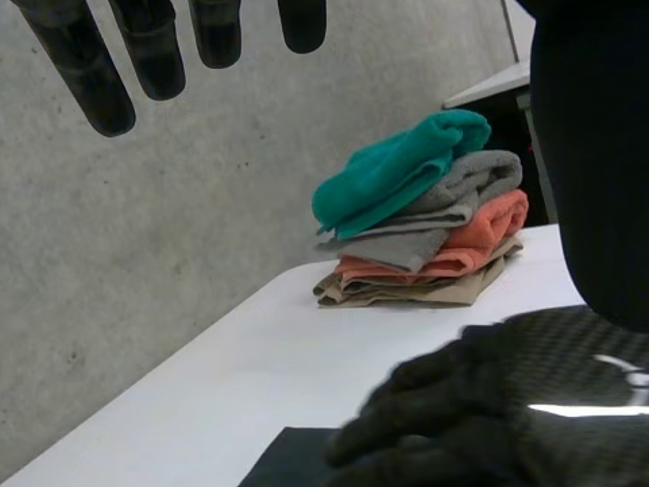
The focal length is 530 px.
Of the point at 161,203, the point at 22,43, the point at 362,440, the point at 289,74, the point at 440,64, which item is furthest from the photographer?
the point at 440,64

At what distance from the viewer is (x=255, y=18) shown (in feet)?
3.380

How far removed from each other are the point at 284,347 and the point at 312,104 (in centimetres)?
66.2

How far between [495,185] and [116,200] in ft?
1.650

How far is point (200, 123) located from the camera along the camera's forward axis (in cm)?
88.1

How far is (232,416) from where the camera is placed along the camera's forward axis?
52.7 cm

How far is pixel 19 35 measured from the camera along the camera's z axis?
655 millimetres

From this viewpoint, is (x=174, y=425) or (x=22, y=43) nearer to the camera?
(x=174, y=425)

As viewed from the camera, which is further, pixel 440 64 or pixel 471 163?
pixel 440 64

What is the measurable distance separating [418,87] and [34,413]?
4.483 feet

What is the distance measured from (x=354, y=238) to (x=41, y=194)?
392 millimetres

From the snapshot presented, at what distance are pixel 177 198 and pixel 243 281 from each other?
0.186 m

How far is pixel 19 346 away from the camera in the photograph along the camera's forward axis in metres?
0.606

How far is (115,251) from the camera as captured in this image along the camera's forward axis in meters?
0.722

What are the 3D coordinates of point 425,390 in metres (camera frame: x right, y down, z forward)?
(0.041, 0.060, 0.215)

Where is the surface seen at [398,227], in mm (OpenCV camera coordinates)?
(87, -19, 624)

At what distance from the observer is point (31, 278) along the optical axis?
0.627 metres

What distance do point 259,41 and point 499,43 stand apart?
5.767 ft

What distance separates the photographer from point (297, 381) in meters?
0.551

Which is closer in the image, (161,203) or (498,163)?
(498,163)

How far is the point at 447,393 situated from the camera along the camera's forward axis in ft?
0.680

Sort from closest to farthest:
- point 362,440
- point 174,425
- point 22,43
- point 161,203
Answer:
1. point 362,440
2. point 174,425
3. point 22,43
4. point 161,203

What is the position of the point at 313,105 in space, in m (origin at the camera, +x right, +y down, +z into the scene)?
(-0.024, -0.299, 1.155)
